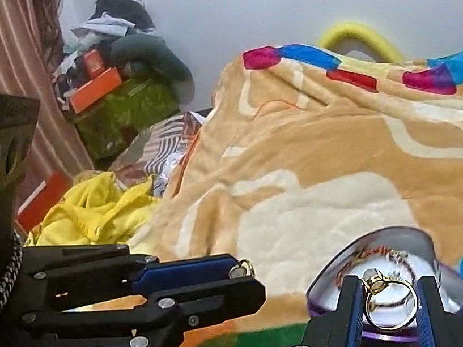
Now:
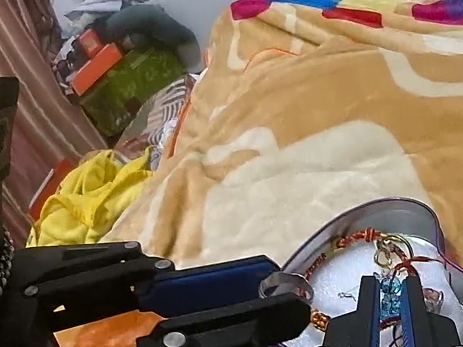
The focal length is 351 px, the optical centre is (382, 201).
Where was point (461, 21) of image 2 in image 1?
[445, 91]
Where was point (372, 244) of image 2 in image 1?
[385, 257]
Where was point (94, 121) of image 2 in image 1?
[85, 141]
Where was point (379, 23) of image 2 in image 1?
[374, 87]
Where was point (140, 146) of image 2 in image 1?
[135, 174]
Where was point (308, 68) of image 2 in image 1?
[323, 125]
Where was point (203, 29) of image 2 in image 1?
[200, 69]
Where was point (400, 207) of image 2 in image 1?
[404, 233]
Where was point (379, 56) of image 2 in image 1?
[382, 121]
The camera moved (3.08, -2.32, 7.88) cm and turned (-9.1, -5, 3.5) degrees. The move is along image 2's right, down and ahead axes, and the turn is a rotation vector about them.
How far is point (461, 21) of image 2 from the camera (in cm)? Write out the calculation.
Match in image 1: (445, 91)
Lens distortion: too large to triangulate
Estimated depth ≈ 55.6 cm
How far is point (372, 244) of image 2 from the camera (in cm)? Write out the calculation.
Match in image 1: (385, 257)
Lens distortion: small
Corrected for the turn = (385, 257) rotated by (9.1, 5, -3.5) degrees = (417, 200)
Disparity in x = 417 - 372 = 45 px
Pixels from centre = 417 - 382 = 35 px
Depth = (focal length * move right - pixels from centre * move ahead) / disparity = (351 * 3.08 - 35 * 7.88) / 45 = (1081.08 - 275.8) / 45 = 805.28 / 45 = 17.9 cm
